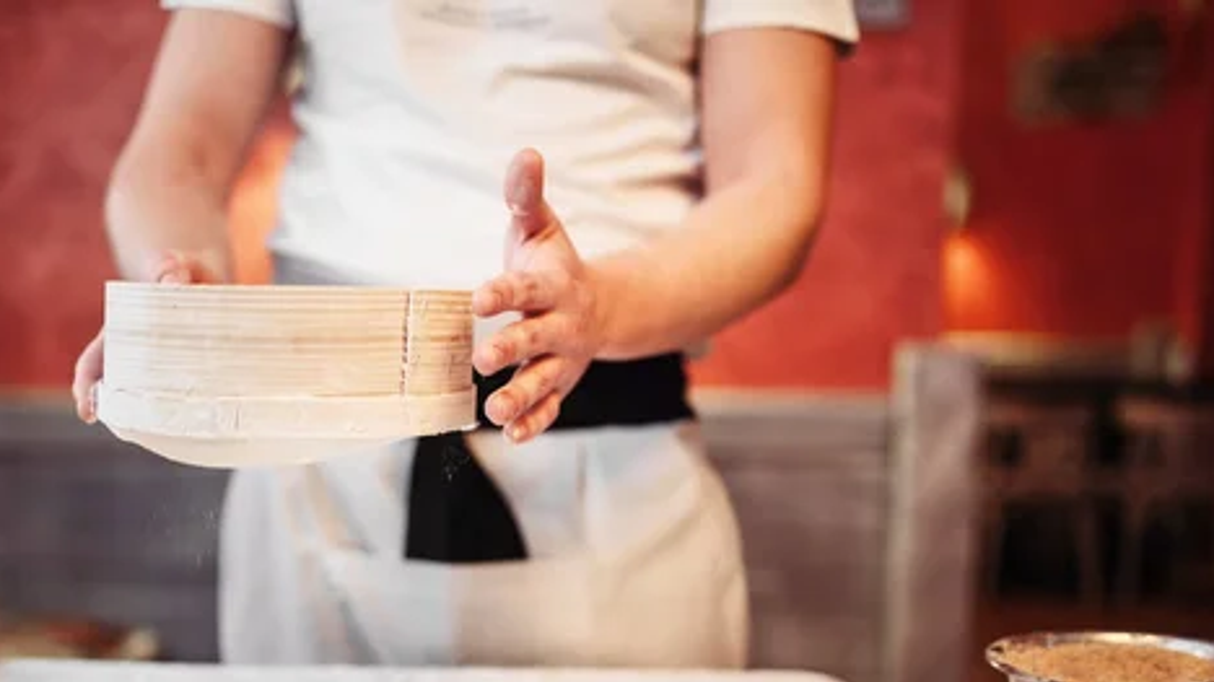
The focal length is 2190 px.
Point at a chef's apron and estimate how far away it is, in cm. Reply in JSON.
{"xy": [517, 610], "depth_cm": 143.7}
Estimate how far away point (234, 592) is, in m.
1.521
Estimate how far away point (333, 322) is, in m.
1.083
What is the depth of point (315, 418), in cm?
109.6
